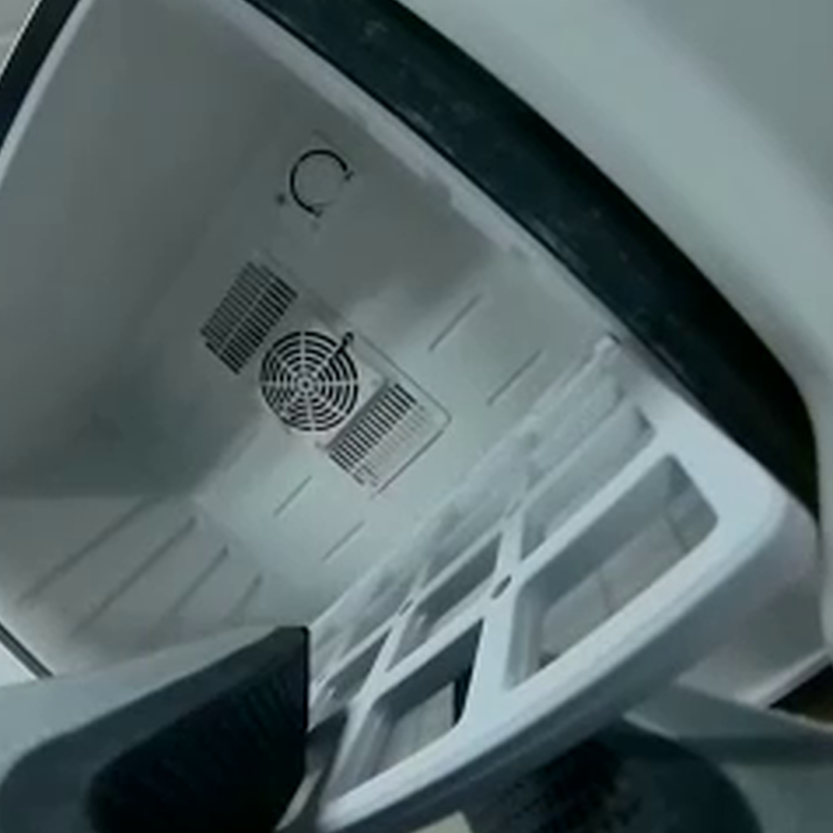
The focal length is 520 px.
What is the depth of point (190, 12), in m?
0.196
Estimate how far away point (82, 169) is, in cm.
23.2
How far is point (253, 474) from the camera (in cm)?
44.7
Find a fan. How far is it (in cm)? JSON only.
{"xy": [306, 376], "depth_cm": 41.2}
